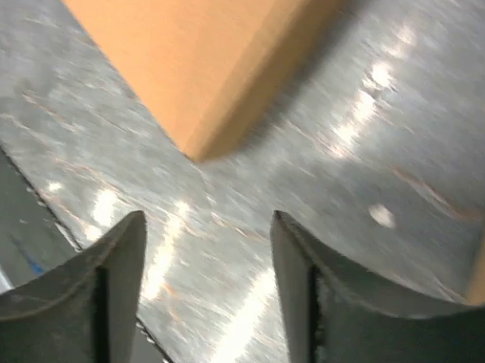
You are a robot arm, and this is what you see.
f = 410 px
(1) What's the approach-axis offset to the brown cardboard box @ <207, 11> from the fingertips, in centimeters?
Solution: 5.3 centimeters
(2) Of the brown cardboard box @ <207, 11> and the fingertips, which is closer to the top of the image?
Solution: the brown cardboard box @ <207, 11>
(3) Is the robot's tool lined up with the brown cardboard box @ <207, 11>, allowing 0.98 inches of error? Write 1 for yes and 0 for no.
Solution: 0
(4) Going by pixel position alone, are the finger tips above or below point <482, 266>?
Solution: above
